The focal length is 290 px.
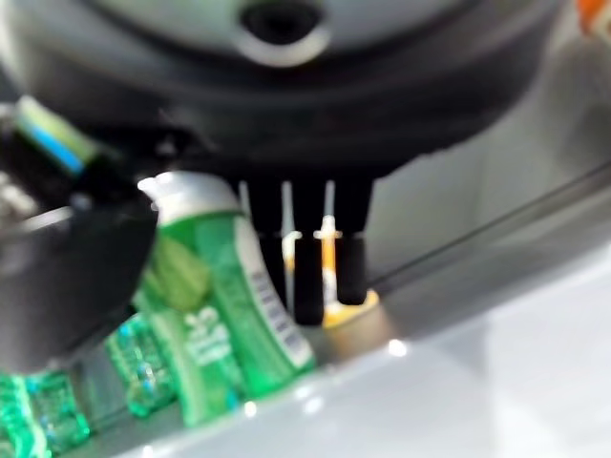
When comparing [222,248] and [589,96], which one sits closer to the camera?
[222,248]

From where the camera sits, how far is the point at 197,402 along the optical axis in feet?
0.390

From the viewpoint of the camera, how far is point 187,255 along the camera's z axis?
100mm

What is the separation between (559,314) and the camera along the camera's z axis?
6.8 centimetres

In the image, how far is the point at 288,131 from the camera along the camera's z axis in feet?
0.207

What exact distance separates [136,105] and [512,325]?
0.104 m

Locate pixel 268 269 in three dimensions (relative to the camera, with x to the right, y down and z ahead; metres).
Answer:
(-0.016, 0.014, 0.135)

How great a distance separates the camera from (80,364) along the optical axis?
0.396 metres

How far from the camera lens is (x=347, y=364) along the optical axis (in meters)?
0.099

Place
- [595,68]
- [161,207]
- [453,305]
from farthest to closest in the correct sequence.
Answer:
[595,68] → [453,305] → [161,207]

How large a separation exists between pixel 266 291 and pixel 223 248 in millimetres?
28

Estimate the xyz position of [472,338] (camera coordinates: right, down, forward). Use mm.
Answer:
(46, 27, 78)

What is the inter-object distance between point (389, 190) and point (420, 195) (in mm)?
28

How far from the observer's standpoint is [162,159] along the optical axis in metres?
0.082

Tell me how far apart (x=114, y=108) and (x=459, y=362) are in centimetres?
10.4

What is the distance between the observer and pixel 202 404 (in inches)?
4.69

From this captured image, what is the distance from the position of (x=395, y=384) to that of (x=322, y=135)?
2.90 inches

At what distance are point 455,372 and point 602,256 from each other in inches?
1.84

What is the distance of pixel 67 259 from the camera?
7.7cm

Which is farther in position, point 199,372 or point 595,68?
point 595,68

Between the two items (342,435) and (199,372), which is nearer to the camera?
(342,435)

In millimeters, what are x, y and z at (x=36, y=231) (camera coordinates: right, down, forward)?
(-65, -2, 70)

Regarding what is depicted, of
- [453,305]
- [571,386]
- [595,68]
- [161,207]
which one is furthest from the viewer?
[595,68]
